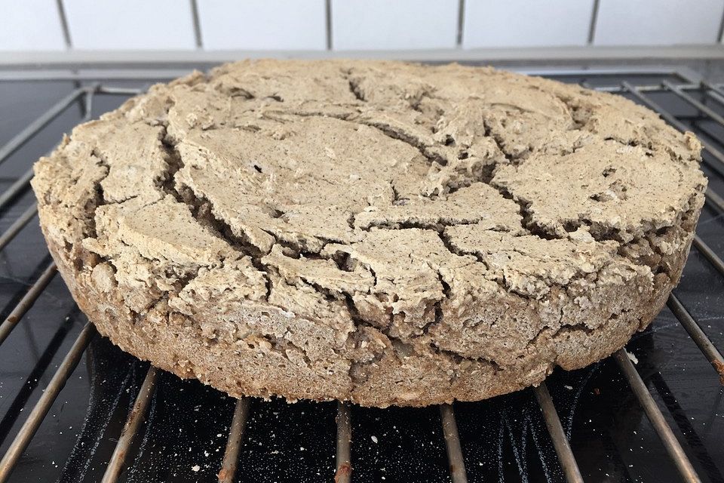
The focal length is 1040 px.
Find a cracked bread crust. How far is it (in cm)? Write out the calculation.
Location: (372, 228)
Endpoints: (46, 228), (693, 228)
Span in pixels = 693 - 46 = 647 px
Physical span ≈ 25.0 cm
Distance from the camera = focal length * physical span / span in pixels = 1040 * 25.0 / 647 = 40.2 cm
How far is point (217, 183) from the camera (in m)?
0.416
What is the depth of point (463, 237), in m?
0.386
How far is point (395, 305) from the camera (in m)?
0.361
